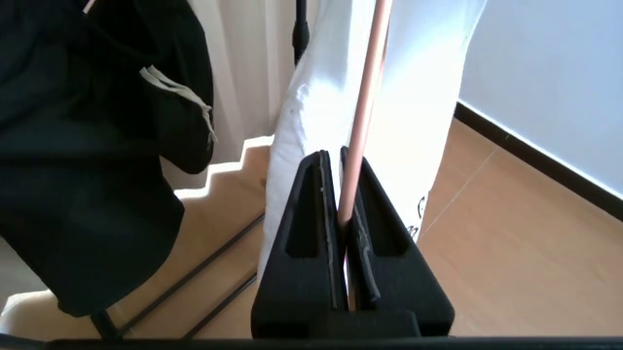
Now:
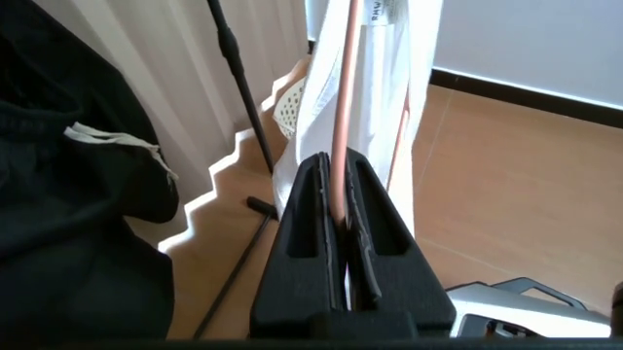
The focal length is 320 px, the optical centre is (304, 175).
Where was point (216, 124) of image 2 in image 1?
[263, 102]
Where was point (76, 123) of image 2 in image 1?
[151, 66]
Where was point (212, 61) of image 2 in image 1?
[280, 44]
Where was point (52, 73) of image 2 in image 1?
[146, 17]
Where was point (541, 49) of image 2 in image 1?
[603, 135]
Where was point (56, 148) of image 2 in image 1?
[128, 83]
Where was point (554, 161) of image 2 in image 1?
[575, 250]
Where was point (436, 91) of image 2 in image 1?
[481, 141]
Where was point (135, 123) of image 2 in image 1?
[200, 82]
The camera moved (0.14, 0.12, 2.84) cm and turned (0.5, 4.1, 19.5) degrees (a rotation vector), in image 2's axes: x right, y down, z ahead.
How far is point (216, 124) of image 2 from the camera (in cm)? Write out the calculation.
Match in image 1: (263, 102)
Lens distortion: small
Without the rotation = (263, 102) rotated by (-0.5, -4.1, -19.5) degrees = (218, 126)
Disparity in x = 218 - 216 = 2 px, too small to triangulate
Depth: about 118.9 cm
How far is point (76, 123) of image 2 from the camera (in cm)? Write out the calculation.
Match in image 1: (151, 66)
Lens distortion: small
Without the rotation = (151, 66) rotated by (-0.5, -4.1, -19.5) degrees = (94, 128)
Disparity in x = 94 - 76 = 18 px
Pixels from centre = 94 - 304 = -210 px
Depth = (focal length * move right - pixels from centre * move ahead) / disparity = (320 * 0.14 - (-210) * 2.84) / 18 = (44.8 - (-596.4)) / 18 = 641.2 / 18 = 35.6 cm
